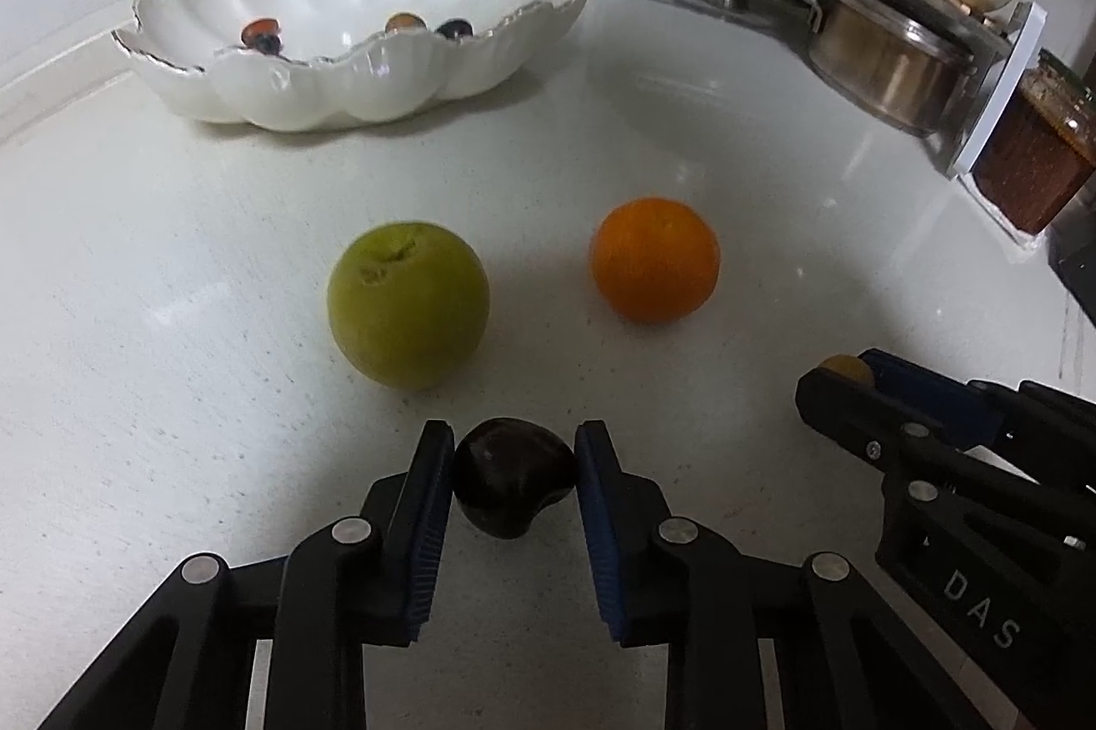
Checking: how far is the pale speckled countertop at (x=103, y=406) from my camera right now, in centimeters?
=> 13.9
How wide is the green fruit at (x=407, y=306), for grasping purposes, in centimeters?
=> 4.6
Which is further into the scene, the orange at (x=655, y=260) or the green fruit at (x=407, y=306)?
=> orange
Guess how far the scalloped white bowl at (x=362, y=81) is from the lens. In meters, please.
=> 0.184
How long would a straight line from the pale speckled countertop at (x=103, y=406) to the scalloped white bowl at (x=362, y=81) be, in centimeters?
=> 16.0
